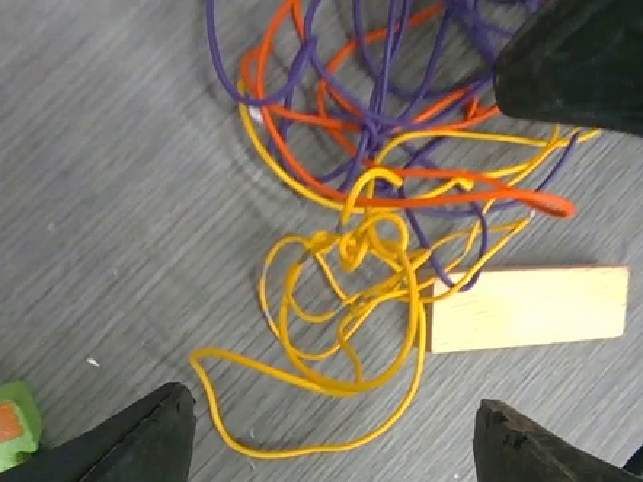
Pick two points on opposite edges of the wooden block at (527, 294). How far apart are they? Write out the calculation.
True size ≈ 2.4 cm
Opposite edges: (525, 268), (531, 344)
Size in the image = √((531 − 525)² + (344 − 268)²) = 76 px
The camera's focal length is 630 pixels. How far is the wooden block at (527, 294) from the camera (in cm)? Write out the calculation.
Distance from the camera = focal length × true size ÷ size in the image = 630 × 2.4 ÷ 76 = 19.9 cm
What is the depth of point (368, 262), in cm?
19.2
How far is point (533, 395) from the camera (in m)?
0.225
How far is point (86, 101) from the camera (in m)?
0.157
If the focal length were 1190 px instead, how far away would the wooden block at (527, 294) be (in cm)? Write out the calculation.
Distance from the camera = focal length × true size ÷ size in the image = 1190 × 2.4 ÷ 76 = 37.6 cm
